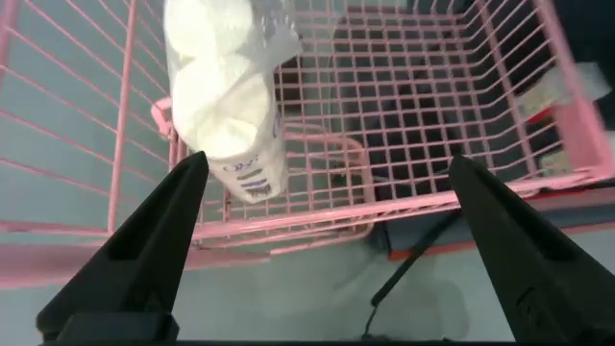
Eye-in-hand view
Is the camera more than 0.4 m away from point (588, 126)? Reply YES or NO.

NO

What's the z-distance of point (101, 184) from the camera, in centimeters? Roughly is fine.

94 cm, roughly.

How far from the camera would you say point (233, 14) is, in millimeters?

Depth: 257 mm.

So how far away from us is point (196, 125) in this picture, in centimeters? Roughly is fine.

Point (196, 125) sits about 24 cm away.

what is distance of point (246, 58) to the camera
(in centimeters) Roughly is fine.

24 cm or so.

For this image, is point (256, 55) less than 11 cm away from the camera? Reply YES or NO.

NO

